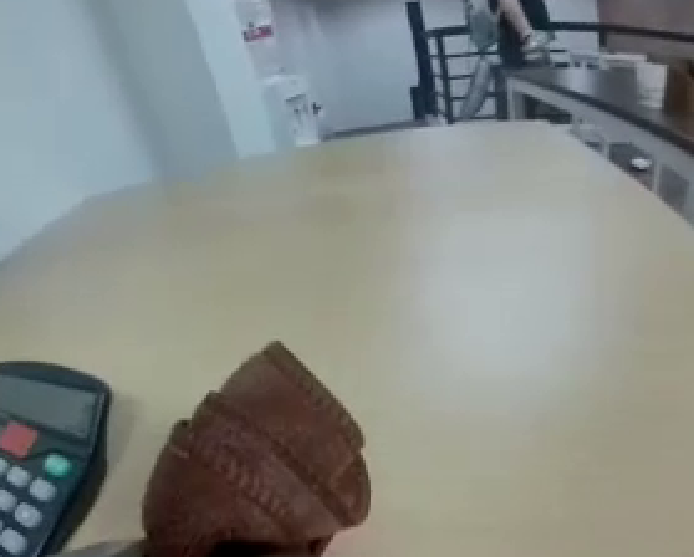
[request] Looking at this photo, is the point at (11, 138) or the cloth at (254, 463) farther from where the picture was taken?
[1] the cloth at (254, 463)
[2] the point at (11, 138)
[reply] [2]
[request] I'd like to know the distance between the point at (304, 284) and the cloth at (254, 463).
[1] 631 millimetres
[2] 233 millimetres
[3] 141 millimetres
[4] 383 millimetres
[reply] [2]
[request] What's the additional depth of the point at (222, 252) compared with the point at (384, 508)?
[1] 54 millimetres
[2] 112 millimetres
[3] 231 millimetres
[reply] [3]
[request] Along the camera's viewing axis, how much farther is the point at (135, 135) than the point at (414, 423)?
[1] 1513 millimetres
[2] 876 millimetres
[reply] [2]
